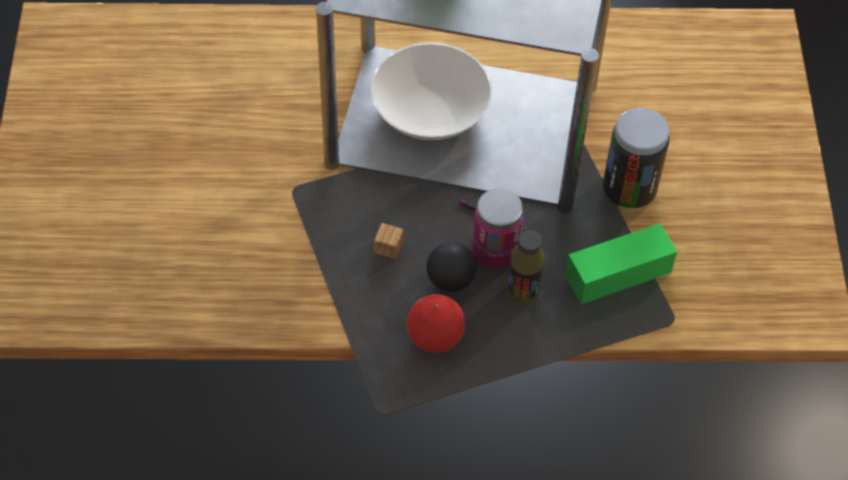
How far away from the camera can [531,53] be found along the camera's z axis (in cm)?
232.3

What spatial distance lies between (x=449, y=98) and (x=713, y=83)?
0.39 m

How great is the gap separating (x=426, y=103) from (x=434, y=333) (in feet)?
1.37

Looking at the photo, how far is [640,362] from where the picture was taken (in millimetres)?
3062

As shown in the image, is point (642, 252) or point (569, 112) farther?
point (569, 112)

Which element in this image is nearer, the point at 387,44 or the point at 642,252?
the point at 642,252

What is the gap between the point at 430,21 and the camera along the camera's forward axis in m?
1.92

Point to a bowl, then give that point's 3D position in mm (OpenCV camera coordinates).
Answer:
(431, 90), at (11, -217, 2265)

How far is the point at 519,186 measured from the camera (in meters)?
2.18

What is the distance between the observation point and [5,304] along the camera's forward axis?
2058mm

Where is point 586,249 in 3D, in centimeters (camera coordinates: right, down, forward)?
(21.5, 1.3, 206.3)

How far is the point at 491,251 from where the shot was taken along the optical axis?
6.776 feet

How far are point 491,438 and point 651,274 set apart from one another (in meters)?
0.95

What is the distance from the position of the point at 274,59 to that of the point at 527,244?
55.4cm

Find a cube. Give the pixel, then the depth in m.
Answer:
[388, 241], 2.088 m

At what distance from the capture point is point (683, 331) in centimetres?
205.6

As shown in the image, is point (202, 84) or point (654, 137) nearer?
point (654, 137)

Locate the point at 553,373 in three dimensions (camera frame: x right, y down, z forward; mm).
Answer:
(253, 261, 3044)

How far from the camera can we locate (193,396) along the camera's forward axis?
9.841ft
